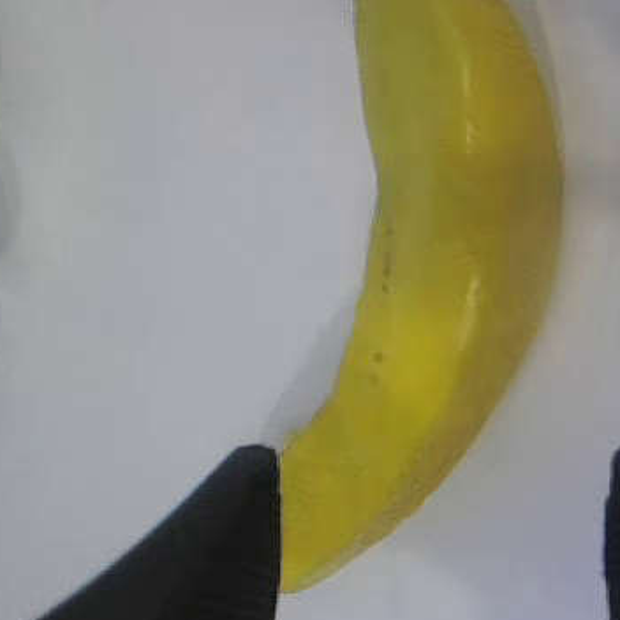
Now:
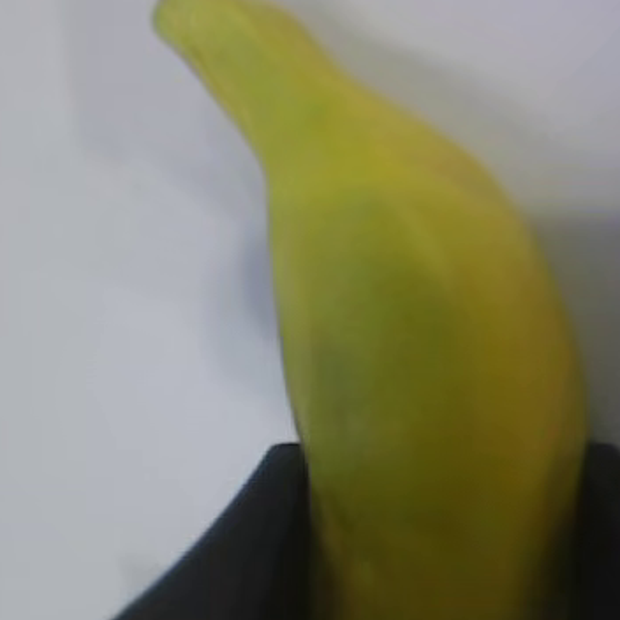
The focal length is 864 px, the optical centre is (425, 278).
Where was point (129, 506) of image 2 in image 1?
[296, 232]
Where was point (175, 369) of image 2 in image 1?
[338, 129]
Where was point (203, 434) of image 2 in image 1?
[354, 177]
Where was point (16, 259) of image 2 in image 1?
[226, 47]
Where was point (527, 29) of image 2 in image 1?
out of view
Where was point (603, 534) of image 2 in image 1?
on the gripper
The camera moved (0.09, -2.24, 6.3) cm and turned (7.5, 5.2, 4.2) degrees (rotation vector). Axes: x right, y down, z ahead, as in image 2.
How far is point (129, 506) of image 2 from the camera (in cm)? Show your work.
In image 1: (296, 232)
Lens distortion: small
Without the rotation = (296, 232) rotated by (-7.5, -5.2, -4.2) degrees = (215, 358)
Disparity in y = 358 - 506 = -148 px
Pixels from centre = 358 - 278 = 80 px
Depth = (focal length * move down - pixels from centre * move ahead) / disparity = (864 * (-2.24) - 80 * 6.3) / (-148) = (-1935.36 - 504) / (-148) = -2439.36 / (-148) = 16.5 cm
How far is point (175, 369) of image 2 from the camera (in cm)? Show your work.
In image 1: (338, 129)
Lens distortion: small
Without the rotation = (338, 129) rotated by (-7.5, -5.2, -4.2) degrees = (253, 252)
Disparity in y = 252 - 369 = -117 px
Pixels from centre = 252 - 278 = -26 px
Depth = (focal length * move down - pixels from centre * move ahead) / disparity = (864 * (-2.24) - (-26) * 6.3) / (-117) = (-1935.36 - (-163.8)) / (-117) = -1771.56 / (-117) = 15.1 cm
